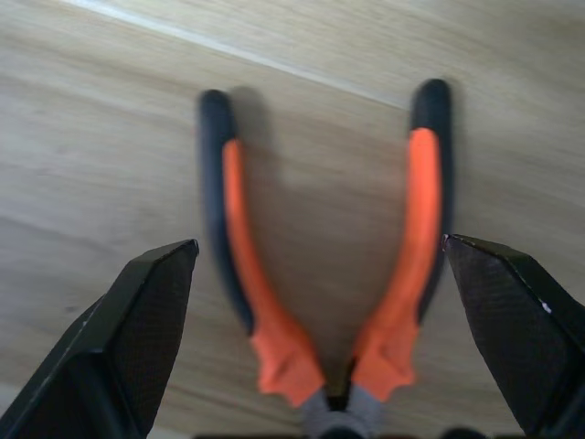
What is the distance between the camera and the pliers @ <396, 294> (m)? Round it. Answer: It's 0.12 meters away.
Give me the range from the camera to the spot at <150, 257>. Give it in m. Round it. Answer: It's roughly 0.08 meters from the lens.
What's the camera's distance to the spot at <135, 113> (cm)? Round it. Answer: 13 centimeters or so.
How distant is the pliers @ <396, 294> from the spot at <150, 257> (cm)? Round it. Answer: The distance is about 8 centimeters.
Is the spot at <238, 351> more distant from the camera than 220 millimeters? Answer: no
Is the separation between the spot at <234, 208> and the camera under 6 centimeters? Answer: no
